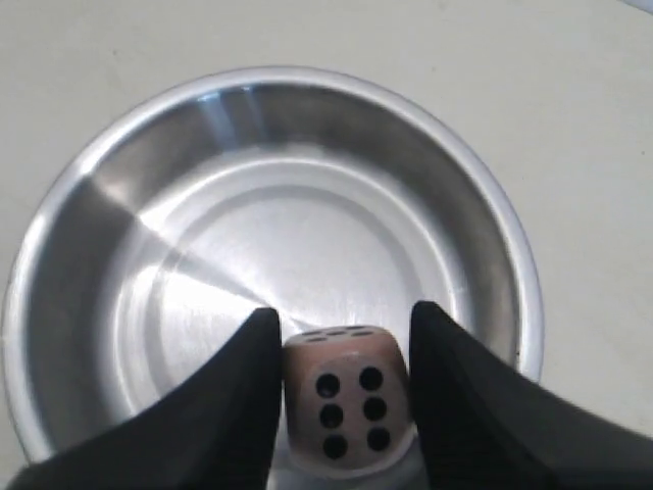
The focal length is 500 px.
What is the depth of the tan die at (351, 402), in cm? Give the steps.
Physical span ≈ 2.7 cm
Edge pixels: (285, 407), (409, 398)
Span in pixels = √((409 − 285)² + (407 − 398)²) = 124 px
Depth = focal length × physical span / span in pixels = 500 × 2.7 / 124 = 10.9 cm
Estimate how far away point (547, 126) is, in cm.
23.7
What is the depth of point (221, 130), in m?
0.209
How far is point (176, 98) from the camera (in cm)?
19.2
